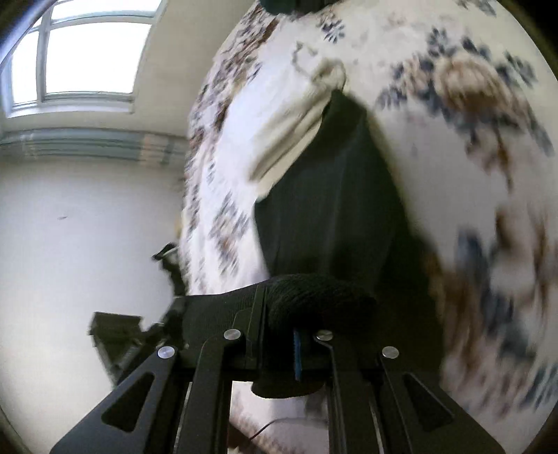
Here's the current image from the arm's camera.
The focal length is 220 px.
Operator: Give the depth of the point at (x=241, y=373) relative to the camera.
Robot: roughly 0.06 m
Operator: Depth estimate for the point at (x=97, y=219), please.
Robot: roughly 1.32 m
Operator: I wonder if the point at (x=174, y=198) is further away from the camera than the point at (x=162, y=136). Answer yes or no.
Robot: yes
